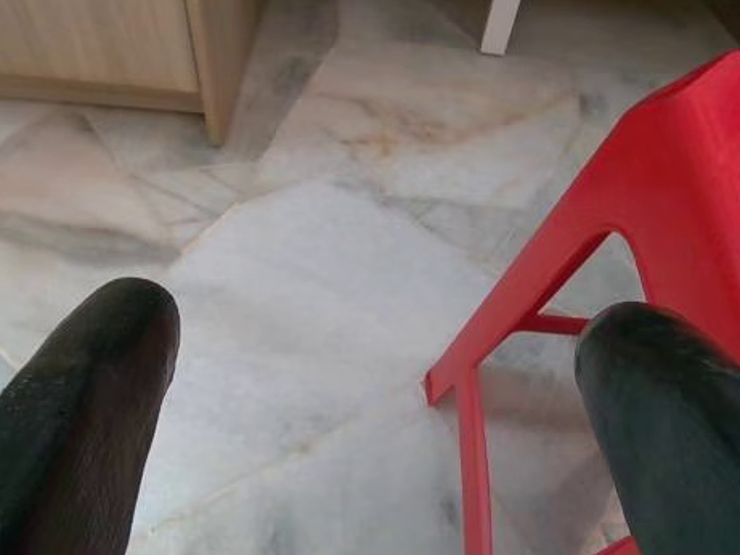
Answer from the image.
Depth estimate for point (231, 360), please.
Roughly 700mm from the viewpoint.
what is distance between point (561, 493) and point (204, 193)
Roughly 549mm.
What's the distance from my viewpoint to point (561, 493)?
It's roughly 652mm from the lens.
